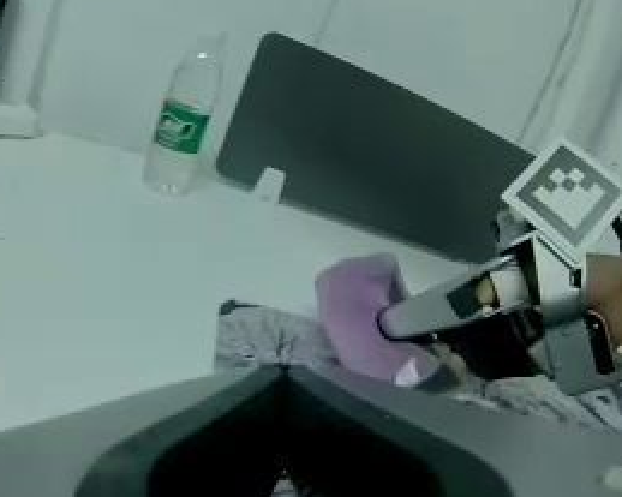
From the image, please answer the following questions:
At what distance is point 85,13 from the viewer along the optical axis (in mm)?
477

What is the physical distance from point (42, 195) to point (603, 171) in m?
0.49

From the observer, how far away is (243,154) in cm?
53.9

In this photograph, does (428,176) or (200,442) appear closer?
(200,442)

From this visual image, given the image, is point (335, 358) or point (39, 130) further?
point (39, 130)

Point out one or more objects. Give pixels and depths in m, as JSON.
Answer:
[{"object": "cloth", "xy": [363, 303], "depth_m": 0.279}]

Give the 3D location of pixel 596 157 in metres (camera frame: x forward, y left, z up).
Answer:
(0.727, -0.682, 0.193)

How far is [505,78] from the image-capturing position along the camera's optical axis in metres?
0.66

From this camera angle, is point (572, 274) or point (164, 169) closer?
point (572, 274)

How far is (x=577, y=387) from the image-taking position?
20.9 centimetres

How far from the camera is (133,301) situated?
26.9cm

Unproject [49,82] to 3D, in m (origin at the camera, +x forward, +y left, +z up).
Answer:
(0.521, 0.481, 0.294)

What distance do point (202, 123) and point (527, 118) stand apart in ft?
2.30

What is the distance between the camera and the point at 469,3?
1.904 ft

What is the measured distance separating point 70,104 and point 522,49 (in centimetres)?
91.5

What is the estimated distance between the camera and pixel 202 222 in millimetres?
435

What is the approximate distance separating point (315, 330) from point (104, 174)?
0.34 meters

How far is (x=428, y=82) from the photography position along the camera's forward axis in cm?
64.6
